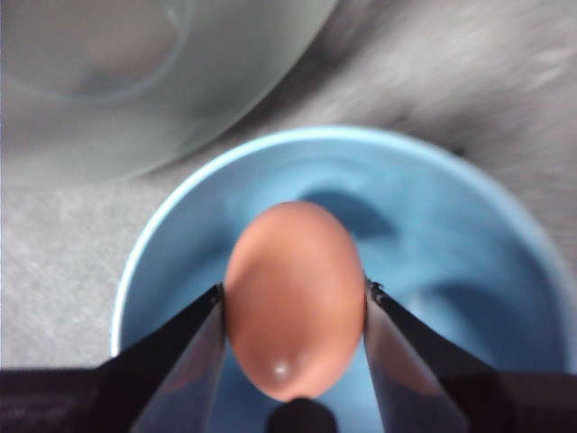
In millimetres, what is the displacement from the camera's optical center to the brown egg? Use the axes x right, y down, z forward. (0, 17, 110)
